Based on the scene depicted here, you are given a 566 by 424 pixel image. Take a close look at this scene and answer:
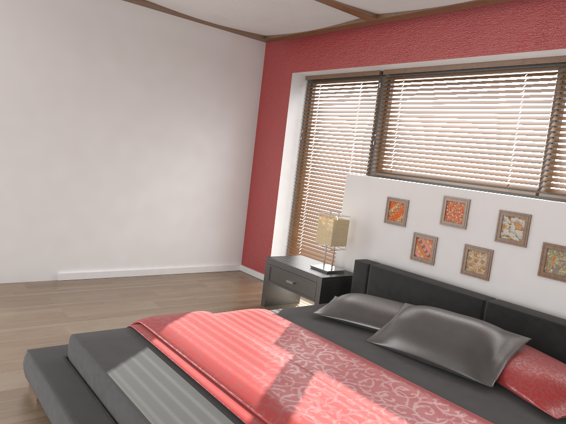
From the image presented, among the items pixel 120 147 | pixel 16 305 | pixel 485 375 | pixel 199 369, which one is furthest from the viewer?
pixel 120 147

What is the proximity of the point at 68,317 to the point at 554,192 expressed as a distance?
3316 mm

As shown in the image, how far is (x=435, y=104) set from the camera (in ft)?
12.7

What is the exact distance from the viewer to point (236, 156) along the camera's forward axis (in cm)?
529

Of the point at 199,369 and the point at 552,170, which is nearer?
the point at 199,369

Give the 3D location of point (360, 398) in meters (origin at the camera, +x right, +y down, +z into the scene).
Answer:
(0.31, 0.76, 2.06)

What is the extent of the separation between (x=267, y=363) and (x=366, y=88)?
2918mm

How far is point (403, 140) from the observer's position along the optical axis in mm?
4182

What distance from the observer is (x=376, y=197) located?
3.96 metres

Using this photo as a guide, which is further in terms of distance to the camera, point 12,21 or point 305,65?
point 305,65

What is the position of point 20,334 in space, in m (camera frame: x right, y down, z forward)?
(-1.62, 0.76, 3.13)

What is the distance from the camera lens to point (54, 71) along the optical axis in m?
4.08

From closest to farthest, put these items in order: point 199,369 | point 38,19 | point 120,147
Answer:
1. point 199,369
2. point 38,19
3. point 120,147

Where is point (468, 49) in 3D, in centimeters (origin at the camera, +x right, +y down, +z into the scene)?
(127, -112, 348)

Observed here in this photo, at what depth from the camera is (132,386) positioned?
78.4 inches

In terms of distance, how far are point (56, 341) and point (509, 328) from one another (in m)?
2.68

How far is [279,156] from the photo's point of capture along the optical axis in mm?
5071

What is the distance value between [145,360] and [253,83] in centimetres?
366

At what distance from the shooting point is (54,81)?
410 cm

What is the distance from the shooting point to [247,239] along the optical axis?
547cm

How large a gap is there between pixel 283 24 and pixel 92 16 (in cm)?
159

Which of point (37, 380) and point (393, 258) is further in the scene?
point (393, 258)

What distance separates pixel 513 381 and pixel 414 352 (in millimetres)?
473
